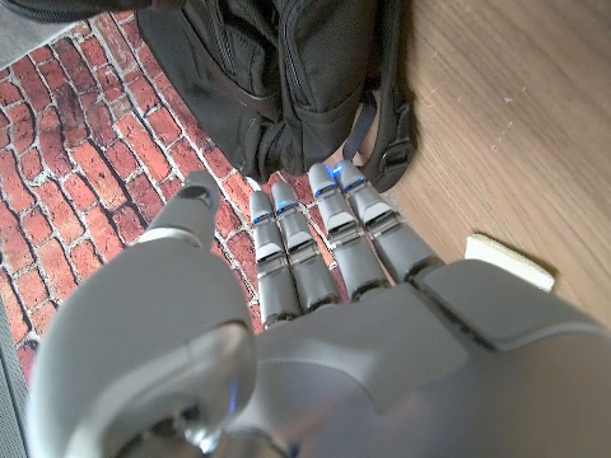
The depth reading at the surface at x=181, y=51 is 359 mm.
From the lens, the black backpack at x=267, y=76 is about 252 mm away.
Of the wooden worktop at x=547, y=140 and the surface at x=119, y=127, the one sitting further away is the surface at x=119, y=127.
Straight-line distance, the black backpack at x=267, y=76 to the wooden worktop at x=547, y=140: 211 mm.
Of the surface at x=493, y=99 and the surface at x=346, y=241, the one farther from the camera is the surface at x=493, y=99.
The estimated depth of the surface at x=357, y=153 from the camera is 446 mm.
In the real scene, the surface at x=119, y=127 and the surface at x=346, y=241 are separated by 832 mm, point to point.
